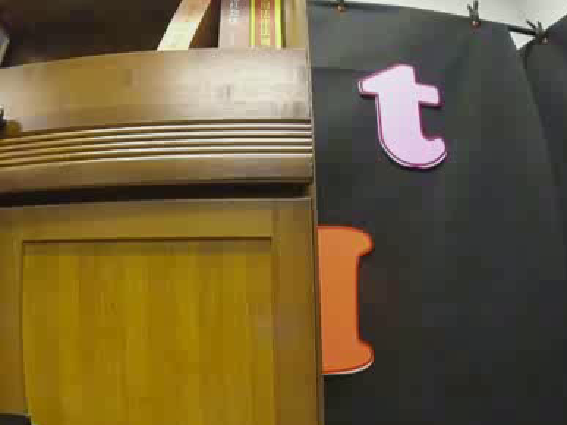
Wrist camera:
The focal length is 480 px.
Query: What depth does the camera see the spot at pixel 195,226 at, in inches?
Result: 15 in
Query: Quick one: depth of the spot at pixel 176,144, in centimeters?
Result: 38 cm
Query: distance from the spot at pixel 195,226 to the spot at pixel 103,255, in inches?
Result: 3 in
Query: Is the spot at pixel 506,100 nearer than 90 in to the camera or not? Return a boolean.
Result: true
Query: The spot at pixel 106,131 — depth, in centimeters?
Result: 38 cm
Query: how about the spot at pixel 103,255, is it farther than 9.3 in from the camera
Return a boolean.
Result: true
